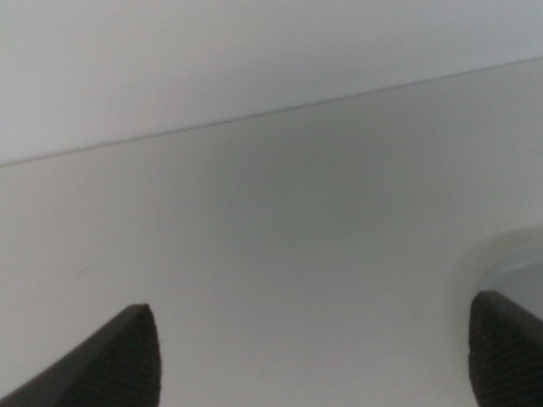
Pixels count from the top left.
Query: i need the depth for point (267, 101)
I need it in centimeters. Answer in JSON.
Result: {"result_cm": 59.1}
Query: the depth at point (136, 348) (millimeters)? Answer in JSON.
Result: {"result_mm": 106}
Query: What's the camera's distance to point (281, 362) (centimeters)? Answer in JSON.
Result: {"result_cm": 42.8}
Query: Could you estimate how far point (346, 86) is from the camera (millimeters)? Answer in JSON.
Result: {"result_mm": 599}
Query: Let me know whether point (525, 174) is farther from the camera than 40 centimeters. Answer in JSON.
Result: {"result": true}
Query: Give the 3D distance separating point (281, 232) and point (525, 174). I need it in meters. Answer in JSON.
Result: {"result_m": 0.277}
